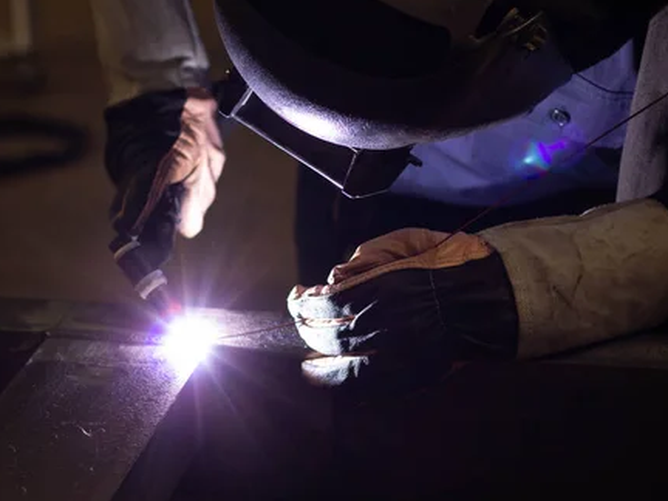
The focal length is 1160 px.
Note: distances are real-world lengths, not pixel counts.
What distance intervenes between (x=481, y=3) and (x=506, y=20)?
0.07 metres

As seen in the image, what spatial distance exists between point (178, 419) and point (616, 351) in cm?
47

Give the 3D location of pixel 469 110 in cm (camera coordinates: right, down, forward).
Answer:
(14, -14, 119)

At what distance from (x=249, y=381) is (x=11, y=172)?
8.58 ft

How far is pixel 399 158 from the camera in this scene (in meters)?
1.32

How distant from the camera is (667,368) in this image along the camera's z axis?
118 cm

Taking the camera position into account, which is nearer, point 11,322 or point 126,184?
point 11,322

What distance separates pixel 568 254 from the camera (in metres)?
1.24

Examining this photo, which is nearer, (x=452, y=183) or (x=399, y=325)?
(x=399, y=325)

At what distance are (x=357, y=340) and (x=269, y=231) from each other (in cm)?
205

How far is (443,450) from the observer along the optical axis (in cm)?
126

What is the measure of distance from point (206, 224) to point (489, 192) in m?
1.77

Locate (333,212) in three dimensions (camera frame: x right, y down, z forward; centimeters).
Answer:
(0, -6, 173)

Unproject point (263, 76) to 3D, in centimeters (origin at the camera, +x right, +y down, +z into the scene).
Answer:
(-7, -17, 116)

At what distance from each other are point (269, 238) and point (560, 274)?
6.71 feet

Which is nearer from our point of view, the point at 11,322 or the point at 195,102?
the point at 11,322

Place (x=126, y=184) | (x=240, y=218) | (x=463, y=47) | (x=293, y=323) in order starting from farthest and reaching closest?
(x=240, y=218), (x=126, y=184), (x=293, y=323), (x=463, y=47)

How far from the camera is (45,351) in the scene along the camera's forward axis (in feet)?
4.36

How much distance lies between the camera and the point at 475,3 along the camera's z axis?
1.08m

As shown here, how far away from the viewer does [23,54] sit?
173 inches

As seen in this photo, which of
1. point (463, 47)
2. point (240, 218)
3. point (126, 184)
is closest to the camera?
point (463, 47)

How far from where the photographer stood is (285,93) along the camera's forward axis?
3.76ft

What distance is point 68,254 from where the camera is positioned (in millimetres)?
3224
